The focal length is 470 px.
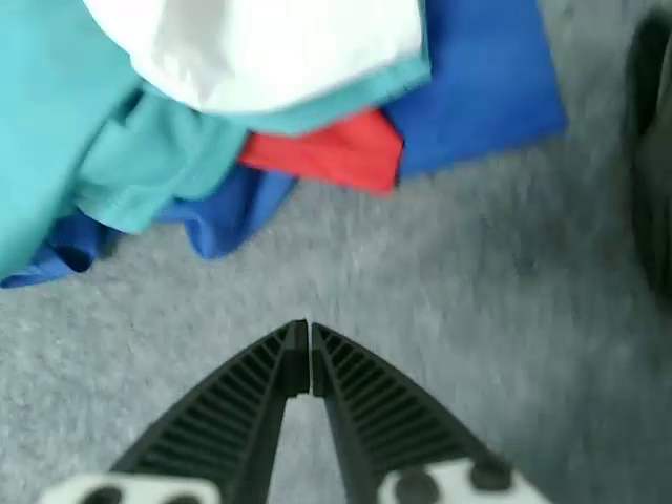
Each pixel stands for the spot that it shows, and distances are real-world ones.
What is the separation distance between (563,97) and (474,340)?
0.12 m

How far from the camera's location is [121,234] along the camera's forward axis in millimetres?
258

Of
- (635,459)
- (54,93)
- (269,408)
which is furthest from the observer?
(635,459)

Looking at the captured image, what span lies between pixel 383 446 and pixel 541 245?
0.16 metres

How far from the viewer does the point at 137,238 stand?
0.26 meters

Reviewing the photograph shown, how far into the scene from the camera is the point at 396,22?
0.18 meters

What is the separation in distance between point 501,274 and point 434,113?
0.261 ft

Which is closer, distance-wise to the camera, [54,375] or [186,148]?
[186,148]

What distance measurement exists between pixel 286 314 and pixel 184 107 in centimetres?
10.8

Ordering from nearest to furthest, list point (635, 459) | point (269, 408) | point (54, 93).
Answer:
point (269, 408) → point (54, 93) → point (635, 459)

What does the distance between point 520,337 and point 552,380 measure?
2.3 cm

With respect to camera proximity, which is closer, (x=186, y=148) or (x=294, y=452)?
(x=186, y=148)

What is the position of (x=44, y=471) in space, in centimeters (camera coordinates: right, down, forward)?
(-16.1, 12.2, 26.4)

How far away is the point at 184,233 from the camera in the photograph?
24.9 cm

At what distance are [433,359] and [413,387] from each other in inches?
4.97

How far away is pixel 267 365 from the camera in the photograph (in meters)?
0.11

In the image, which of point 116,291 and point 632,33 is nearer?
point 632,33

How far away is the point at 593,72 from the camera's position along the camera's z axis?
20.9 centimetres

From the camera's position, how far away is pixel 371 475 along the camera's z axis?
7.8 centimetres

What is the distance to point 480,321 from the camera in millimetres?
218

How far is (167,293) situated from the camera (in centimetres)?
25.1

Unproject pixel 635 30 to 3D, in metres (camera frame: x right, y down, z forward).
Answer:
(0.131, -0.096, 0.205)

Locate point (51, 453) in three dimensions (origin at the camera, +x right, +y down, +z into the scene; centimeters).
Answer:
(-15.7, 11.1, 26.3)
